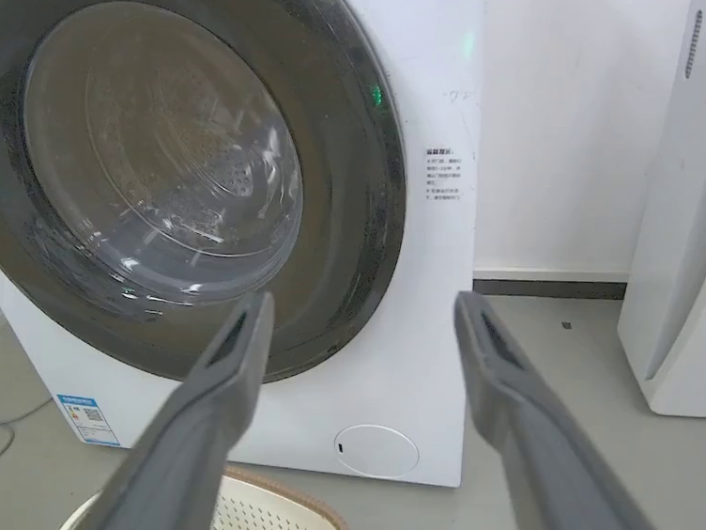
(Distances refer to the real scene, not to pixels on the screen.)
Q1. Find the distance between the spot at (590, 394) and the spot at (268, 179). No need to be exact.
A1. approximately 65 cm

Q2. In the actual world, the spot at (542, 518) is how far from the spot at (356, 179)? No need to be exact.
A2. approximately 34 cm

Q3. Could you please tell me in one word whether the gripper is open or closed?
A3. Open

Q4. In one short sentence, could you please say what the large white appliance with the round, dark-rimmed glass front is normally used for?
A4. It is normally used for washing clothes.

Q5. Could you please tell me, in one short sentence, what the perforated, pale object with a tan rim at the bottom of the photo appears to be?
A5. It appears to be a basket.

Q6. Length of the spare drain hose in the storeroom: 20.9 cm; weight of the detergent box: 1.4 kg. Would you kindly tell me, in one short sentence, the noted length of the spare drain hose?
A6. The spare drain hose is noted as 20.9 cm long.

